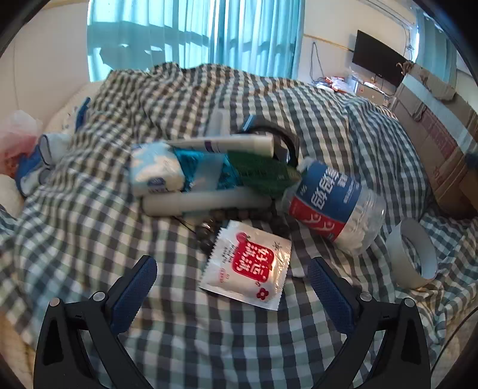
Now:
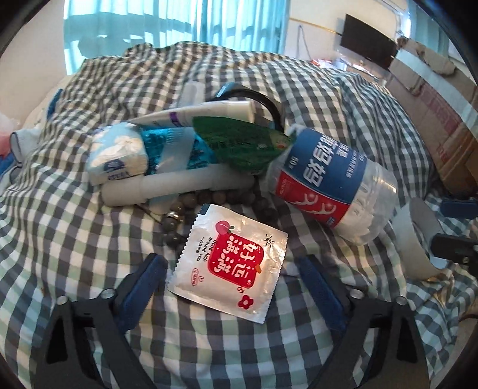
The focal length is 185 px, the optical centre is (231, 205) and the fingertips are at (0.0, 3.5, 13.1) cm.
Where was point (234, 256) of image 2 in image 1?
[252, 258]
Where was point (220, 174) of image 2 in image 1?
[244, 195]
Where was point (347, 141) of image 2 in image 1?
[351, 168]
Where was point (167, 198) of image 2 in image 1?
[200, 212]
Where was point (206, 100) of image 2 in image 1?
[233, 130]
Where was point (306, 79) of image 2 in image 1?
[319, 109]
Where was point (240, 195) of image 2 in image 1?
[260, 213]
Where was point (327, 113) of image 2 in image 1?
[334, 142]
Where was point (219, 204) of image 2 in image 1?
[241, 219]
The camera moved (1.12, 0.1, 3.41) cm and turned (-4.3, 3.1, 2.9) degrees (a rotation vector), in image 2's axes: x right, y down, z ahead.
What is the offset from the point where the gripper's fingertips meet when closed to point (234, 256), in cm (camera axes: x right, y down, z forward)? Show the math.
In image 1: (252, 258)
Lens distortion: too large to triangulate
Depth by eye ≈ 10.7 cm
Right of the camera = (x - centre x) × depth / focal length = (234 - 231) × 10.7 / 185 = 0.2 cm
Down from the camera = (y - centre y) × depth / focal length = (256 - 205) × 10.7 / 185 = 2.9 cm
From the fingertips = (right, down, depth) - fingertips = (0.2, 2.9, 10.7) - (0.0, 3.5, 13.1) = (0.2, -0.6, -2.4) cm
Would the fingertips close on that exact spot? maybe
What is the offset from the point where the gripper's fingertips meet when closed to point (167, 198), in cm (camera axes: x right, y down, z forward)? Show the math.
In image 1: (200, 212)
Lens distortion: too large to triangulate
Depth by eye ≈ 13.7 cm
Right of the camera ≈ -5.0 cm
Down from the camera ≈ -0.5 cm
From the fingertips = (right, down, depth) - fingertips = (-5.0, -0.5, 13.7) - (0.0, 3.5, 13.1) = (-5.0, -4.0, 0.6) cm
Would the fingertips close on that exact spot? no
